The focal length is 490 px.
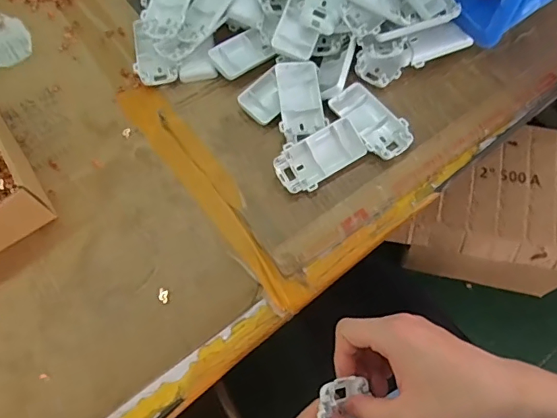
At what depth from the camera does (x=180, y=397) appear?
0.44 metres

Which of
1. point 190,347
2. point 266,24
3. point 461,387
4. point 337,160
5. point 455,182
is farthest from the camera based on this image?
point 455,182

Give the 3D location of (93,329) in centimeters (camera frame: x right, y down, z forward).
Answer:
(-17.4, 11.3, 46.9)

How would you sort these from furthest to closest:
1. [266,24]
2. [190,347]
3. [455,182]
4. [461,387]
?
[455,182] > [266,24] > [190,347] > [461,387]

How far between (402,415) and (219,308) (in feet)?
0.64

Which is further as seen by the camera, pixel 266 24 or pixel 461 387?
pixel 266 24

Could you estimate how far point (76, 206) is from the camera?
20.22 inches

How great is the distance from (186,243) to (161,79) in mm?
197

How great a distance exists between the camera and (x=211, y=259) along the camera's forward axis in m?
0.48

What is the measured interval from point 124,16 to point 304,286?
0.39 m

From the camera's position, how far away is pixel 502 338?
1.11 metres

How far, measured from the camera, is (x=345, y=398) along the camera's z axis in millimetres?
375

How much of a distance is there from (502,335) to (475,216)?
34.9cm

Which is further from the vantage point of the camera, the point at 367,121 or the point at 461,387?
the point at 367,121

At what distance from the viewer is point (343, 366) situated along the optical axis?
1.228 feet

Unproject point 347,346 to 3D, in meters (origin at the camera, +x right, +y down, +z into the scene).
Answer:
(0.052, 0.103, 0.371)

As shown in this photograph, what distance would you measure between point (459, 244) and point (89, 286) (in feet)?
2.28

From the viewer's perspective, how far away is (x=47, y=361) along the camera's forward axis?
18.17 inches

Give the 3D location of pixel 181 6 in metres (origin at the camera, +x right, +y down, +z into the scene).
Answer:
(-0.106, -0.223, 0.545)

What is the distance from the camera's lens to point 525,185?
37.31 inches

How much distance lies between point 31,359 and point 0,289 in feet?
0.26

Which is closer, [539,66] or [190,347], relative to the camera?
[190,347]

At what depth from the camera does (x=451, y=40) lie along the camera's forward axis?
0.54 meters
